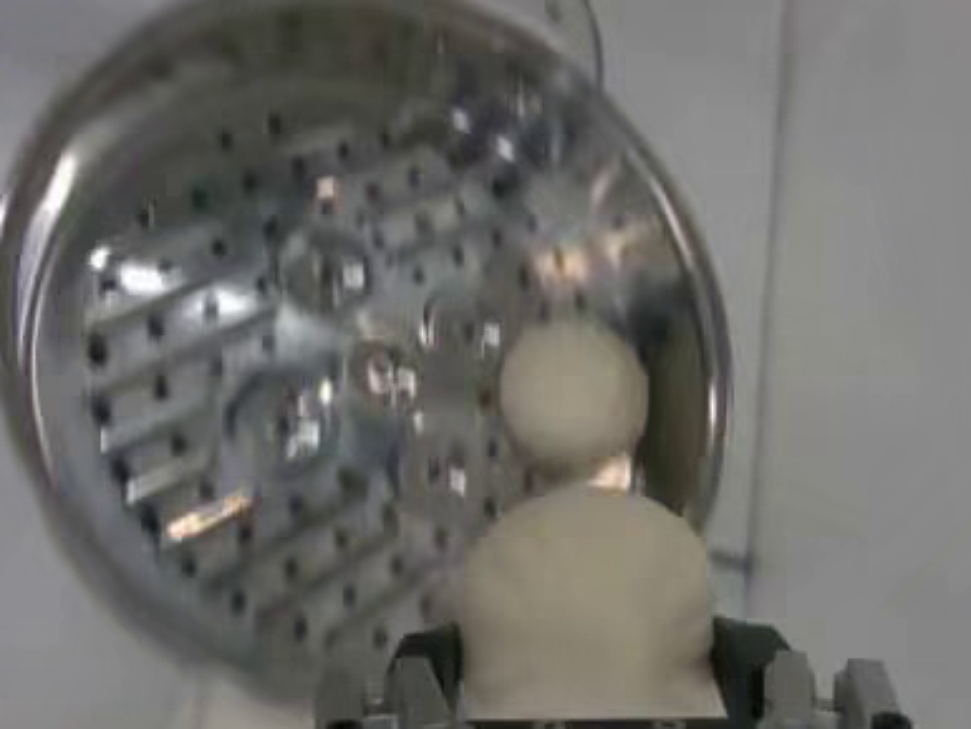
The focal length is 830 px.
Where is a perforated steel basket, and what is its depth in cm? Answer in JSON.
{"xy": [334, 185], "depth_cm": 39.6}
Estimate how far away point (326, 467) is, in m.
0.373
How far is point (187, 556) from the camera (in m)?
0.339
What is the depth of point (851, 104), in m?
0.682
